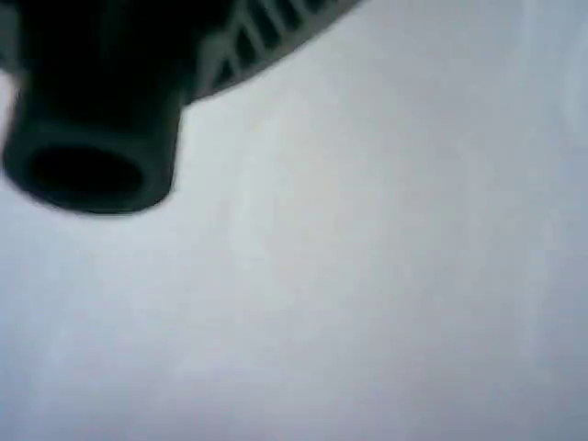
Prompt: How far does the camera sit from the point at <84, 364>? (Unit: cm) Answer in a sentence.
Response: The camera is 24.2 centimeters from the point at <84, 364>.

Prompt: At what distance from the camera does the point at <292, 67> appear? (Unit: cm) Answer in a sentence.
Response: That's 18.0 centimeters.

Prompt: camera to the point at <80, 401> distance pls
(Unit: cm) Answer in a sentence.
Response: Its depth is about 25.2 centimeters.

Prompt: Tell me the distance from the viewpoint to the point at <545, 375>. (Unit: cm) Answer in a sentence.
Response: It's roughly 23.5 centimeters from the lens.

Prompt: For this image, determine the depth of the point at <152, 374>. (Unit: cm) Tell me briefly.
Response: 24.4 centimeters.

